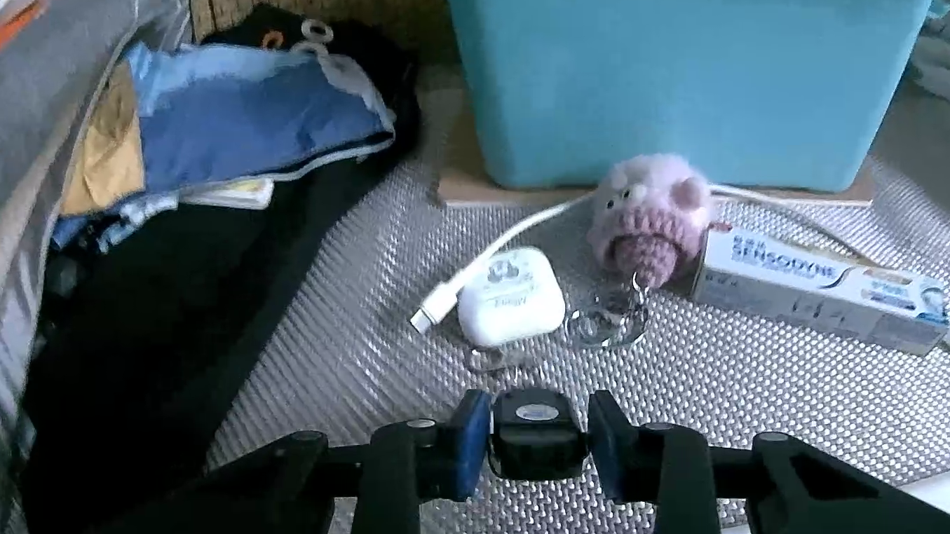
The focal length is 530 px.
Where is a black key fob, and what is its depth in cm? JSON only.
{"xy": [536, 436], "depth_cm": 12.8}
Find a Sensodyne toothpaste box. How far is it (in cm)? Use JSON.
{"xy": [747, 272], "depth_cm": 20.1}
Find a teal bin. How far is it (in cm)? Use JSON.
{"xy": [727, 22], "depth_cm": 19.1}
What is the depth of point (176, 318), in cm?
19.4
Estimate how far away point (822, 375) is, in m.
0.191
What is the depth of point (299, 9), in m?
0.387
